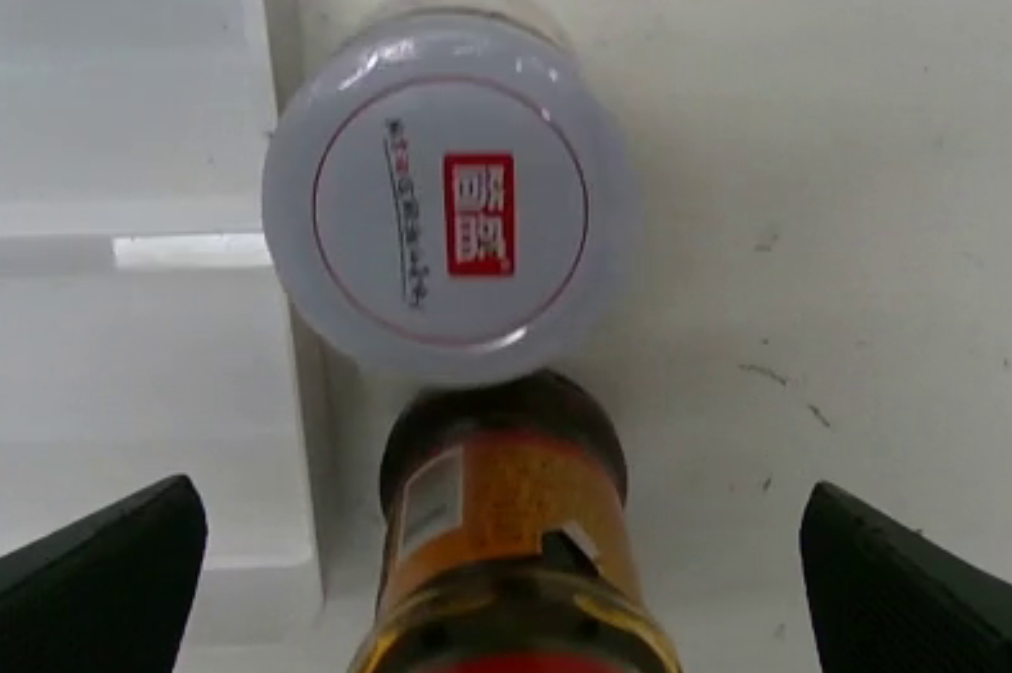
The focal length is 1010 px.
viewer distance to the grey-lidded jar at (453, 209): 16.2 centimetres
grip width for the grey-lidded jar at (453, 209): 6.0 centimetres
